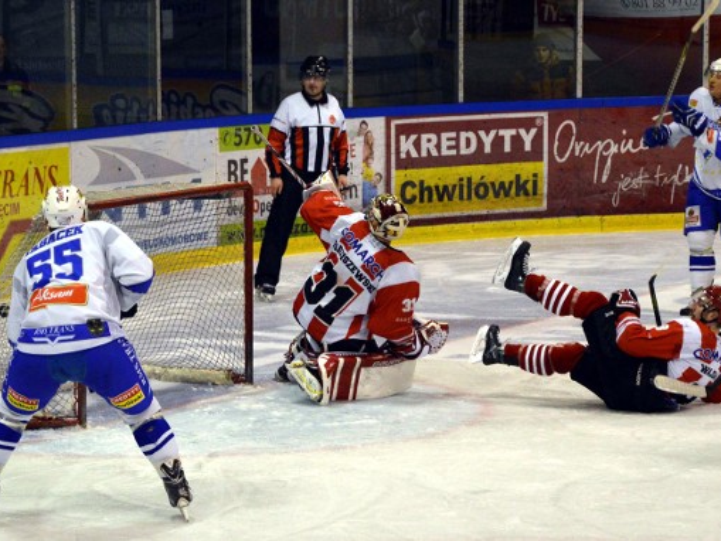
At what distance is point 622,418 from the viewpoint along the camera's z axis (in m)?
16.2

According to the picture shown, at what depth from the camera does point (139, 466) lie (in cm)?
1453

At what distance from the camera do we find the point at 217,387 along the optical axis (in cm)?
1754

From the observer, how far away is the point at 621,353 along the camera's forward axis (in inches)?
628

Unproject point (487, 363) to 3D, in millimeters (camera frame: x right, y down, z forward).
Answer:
(634, 461, 17257)

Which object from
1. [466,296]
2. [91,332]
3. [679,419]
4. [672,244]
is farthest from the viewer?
[672,244]

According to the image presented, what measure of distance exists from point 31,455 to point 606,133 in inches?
567

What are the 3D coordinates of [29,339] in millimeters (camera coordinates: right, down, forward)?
(-1205, 250, 12618)

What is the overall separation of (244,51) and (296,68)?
1000mm

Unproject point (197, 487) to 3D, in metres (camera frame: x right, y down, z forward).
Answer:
(-0.65, 0.87, 13.88)

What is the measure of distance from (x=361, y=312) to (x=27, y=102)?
7.59 meters

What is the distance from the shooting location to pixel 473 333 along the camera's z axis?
20358 millimetres

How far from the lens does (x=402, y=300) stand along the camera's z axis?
16.5 meters

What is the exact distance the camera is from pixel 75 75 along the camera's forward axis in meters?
24.3

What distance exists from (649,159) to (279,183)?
714 centimetres

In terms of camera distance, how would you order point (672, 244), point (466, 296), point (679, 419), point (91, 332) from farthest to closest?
point (672, 244), point (466, 296), point (679, 419), point (91, 332)

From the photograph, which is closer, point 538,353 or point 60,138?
point 538,353

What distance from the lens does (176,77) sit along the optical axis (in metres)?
26.0

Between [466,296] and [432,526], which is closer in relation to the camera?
[432,526]

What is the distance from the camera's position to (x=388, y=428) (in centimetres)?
1586

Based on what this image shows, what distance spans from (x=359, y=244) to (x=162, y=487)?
303cm

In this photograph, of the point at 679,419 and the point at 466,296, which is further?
the point at 466,296

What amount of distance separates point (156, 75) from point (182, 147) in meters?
0.91
